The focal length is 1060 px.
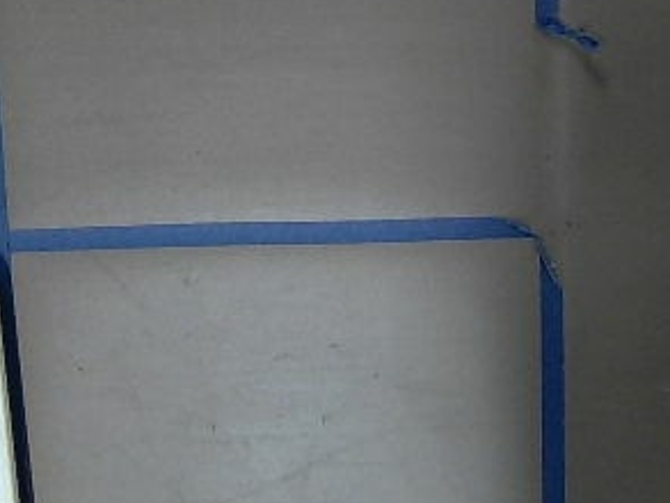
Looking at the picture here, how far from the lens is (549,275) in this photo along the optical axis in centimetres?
45.4

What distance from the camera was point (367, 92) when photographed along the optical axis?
45.3 cm

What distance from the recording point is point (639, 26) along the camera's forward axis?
433 mm

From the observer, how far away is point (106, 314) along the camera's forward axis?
483 mm

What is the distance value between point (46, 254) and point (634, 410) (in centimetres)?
26.6

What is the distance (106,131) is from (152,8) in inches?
2.22

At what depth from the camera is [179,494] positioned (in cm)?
49.1

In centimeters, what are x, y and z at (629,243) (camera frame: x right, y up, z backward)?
(12.7, 0.3, -44.7)

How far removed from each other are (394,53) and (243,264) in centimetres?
11.2

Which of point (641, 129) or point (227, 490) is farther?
point (227, 490)

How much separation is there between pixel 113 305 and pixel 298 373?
86 millimetres

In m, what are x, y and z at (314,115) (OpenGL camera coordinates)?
(-0.009, 0.058, -0.457)

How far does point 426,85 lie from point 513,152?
0.153 feet

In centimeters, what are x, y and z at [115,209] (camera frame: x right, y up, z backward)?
(-9.4, 1.9, -47.5)

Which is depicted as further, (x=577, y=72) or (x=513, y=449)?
(x=513, y=449)

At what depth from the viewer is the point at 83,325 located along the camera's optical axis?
1.590ft

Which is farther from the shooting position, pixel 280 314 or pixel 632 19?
pixel 280 314

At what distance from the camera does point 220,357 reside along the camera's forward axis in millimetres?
479

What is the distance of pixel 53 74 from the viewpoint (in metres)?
0.469

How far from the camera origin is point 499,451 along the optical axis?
0.469m

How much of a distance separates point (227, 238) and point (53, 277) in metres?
0.078
